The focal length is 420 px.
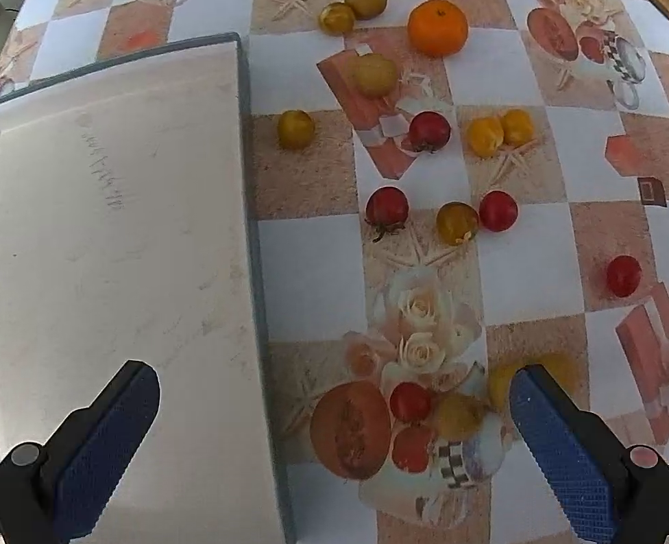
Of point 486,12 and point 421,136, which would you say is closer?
point 421,136

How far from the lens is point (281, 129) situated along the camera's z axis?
222mm

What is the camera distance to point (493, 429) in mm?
207

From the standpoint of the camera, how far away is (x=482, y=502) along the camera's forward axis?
7.87 inches

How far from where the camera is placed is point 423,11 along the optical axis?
0.718 feet

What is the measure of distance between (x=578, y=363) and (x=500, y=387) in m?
0.057

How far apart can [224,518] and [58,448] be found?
0.169 meters

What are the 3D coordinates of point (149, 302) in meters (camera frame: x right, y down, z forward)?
(-0.103, 0.018, 0.219)

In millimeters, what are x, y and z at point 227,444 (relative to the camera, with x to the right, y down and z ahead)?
(-57, 93, 209)

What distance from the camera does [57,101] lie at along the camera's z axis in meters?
0.229

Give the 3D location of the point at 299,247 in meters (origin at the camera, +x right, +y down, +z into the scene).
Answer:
(-0.019, -0.013, 0.227)

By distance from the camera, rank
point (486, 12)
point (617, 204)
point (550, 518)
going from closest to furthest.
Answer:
point (550, 518), point (617, 204), point (486, 12)

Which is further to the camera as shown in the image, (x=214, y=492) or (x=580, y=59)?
(x=580, y=59)

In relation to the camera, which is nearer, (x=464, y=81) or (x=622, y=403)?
(x=622, y=403)

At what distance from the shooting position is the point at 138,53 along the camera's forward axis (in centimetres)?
21.3

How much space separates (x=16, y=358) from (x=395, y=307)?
23.9 centimetres

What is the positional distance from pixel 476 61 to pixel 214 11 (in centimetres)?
19.0

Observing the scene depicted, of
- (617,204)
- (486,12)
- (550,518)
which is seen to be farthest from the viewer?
(486,12)

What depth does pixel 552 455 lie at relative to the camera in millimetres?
82

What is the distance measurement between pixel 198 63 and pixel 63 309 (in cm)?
17.3

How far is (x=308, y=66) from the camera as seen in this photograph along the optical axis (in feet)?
0.806

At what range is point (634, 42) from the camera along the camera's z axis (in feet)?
0.804

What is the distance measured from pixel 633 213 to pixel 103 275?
33.0cm
